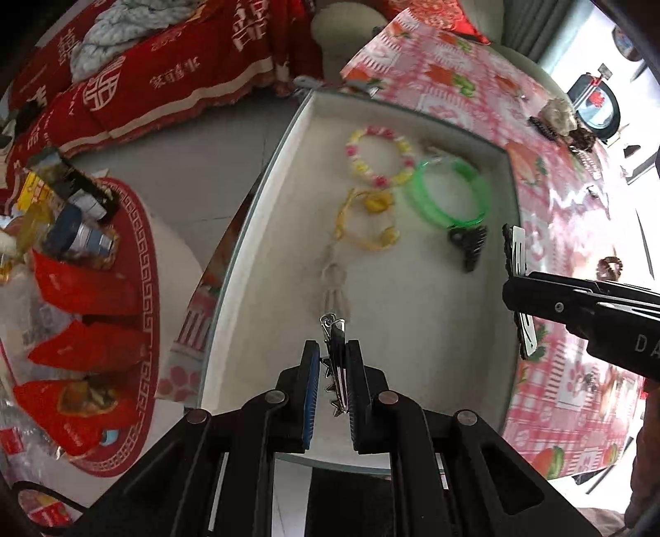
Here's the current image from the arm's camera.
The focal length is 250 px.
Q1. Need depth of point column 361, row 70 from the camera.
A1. roughly 254 mm

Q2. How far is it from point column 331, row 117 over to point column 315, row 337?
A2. roughly 207 mm

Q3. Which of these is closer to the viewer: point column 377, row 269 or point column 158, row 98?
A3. point column 377, row 269

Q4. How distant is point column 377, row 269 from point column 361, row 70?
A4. roughly 286 mm

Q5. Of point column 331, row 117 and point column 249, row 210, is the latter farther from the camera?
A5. no

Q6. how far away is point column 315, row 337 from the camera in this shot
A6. roughly 173 mm

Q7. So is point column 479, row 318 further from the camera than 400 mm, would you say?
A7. no

